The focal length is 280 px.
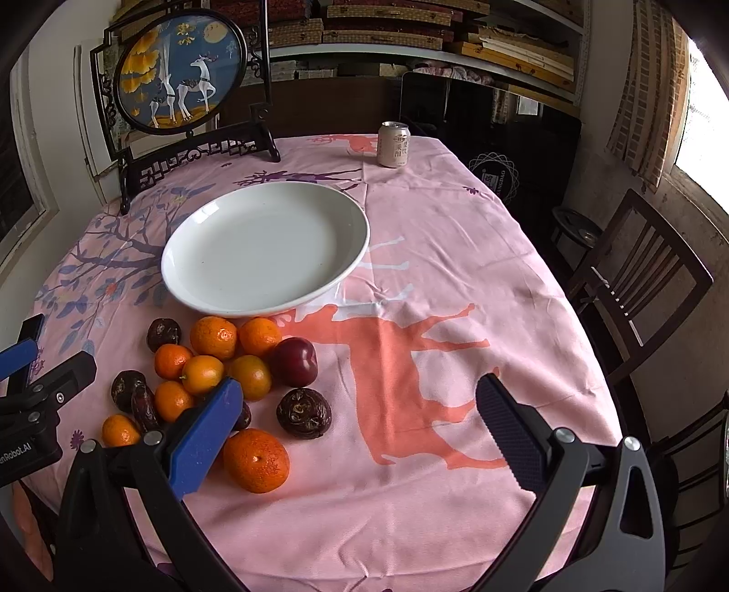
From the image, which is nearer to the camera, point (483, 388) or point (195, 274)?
point (483, 388)

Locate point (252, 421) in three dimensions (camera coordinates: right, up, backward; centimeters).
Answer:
(-8.6, -9.9, -19.5)

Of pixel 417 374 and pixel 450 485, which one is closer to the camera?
pixel 450 485

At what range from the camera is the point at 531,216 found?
49.52 inches

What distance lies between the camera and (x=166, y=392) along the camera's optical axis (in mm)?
174

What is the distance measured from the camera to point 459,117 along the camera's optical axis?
98.7 centimetres

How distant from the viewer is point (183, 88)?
1.233 feet

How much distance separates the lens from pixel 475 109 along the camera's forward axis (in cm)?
95.2

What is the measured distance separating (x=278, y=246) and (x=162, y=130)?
45.4 centimetres

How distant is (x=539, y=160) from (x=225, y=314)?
1478 millimetres

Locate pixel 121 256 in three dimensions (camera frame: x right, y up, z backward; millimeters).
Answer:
(-389, 67, -330)

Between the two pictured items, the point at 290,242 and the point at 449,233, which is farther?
the point at 449,233

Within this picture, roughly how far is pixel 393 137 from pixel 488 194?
8.24 inches

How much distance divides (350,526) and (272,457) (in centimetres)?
7.1

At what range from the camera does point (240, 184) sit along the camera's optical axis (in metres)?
0.460

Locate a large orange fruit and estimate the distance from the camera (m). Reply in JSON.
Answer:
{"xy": [256, 460], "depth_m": 0.146}

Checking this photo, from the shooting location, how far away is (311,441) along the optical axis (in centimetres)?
18.9

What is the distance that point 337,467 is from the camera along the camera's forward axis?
17.5 cm

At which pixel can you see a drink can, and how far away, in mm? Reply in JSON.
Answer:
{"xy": [393, 144], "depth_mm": 485}
